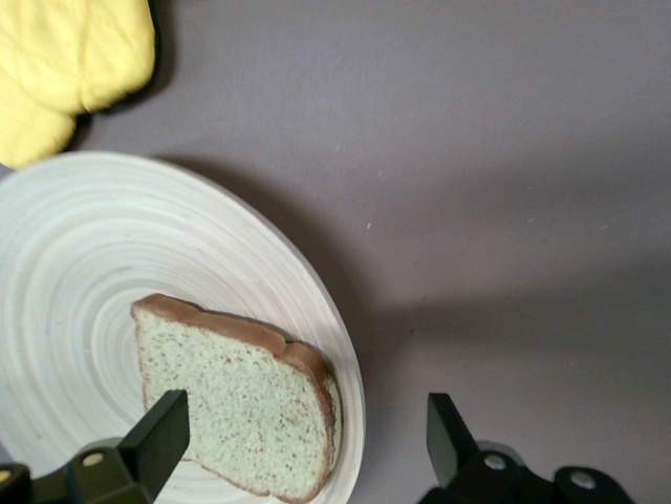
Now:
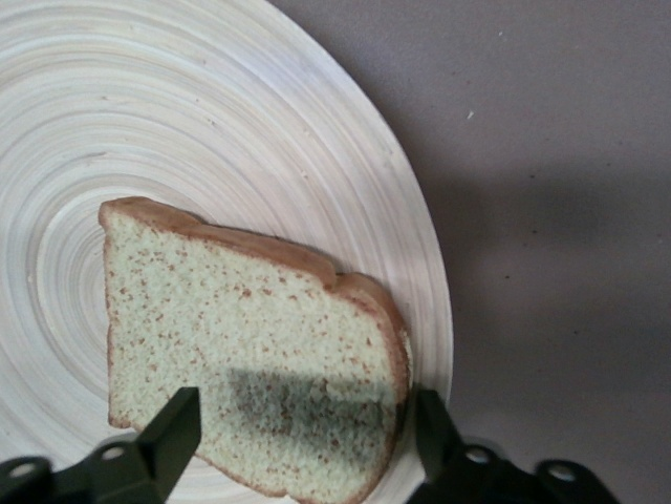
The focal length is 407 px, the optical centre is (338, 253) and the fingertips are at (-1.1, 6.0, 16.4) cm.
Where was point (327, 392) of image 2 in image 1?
[284, 422]
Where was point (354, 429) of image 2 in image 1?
[304, 446]
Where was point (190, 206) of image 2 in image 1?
[190, 298]
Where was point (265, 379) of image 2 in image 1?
[246, 416]
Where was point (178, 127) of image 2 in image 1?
[177, 251]
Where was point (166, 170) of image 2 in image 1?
[172, 276]
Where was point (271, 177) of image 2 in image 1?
[238, 281]
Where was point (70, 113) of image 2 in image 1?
[107, 245]
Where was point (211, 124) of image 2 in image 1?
[197, 250]
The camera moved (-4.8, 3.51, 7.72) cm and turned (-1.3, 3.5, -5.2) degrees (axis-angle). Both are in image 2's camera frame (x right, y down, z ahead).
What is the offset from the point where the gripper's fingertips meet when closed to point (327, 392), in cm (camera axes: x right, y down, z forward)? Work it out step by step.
Match in image 1: (284, 422)
Lens distortion: small
Without the rotation = (284, 422) rotated by (1.3, -3.5, 5.2) degrees = (244, 406)
Parallax in x = 244 − 327 = -83 px
Pixels from centre = 244 − 338 = -94 px
Depth = (focal length × move right − pixels from centre × move ahead) ÷ parallax = (407 × (-4.8) − (-94) × 7.72) ÷ (-83) = (-1953.6 − (-725.68)) ÷ (-83) = -1227.92 ÷ (-83) = 14.8 cm
Right of the camera = (x − centre x) × depth ÷ focal length = (327 − 338) × 14.8 ÷ 407 = -0.4 cm
Down from the camera = (y − centre y) × depth ÷ focal length = (392 − 253) × 14.8 ÷ 407 = 5.1 cm
Offset = (right, down, depth) − fingertips = (-0.4, 5.1, 14.8) − (-1.1, 6.0, 16.4) = (0.7, -0.9, -1.6) cm
If I closed now, would that point be between the fingertips? maybe
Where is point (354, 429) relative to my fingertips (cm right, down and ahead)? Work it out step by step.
Match in image 1: (304, 446)
Lens distortion: small
Without the rotation = (304, 446) rotated by (1.3, -3.5, 5.2) degrees = (262, 431)
Parallax in x = 262 − 354 = -92 px
Pixels from centre = 262 − 338 = -76 px
Depth = (focal length × move right − pixels from centre × move ahead) ÷ parallax = (407 × (-4.8) − (-76) × 7.72) ÷ (-92) = (-1953.6 − (-586.72)) ÷ (-92) = -1366.88 ÷ (-92) = 14.9 cm
Right of the camera = (x − centre x) × depth ÷ focal length = (354 − 338) × 14.9 ÷ 407 = 0.6 cm
Down from the camera = (y − centre y) × depth ÷ focal length = (429 − 253) × 14.9 ÷ 407 = 6.4 cm
Offset = (right, down, depth) − fingertips = (0.6, 6.4, 14.9) − (-1.1, 6.0, 16.4) = (1.7, 0.4, -1.5) cm
If I closed now, would that point be between the fingertips? yes
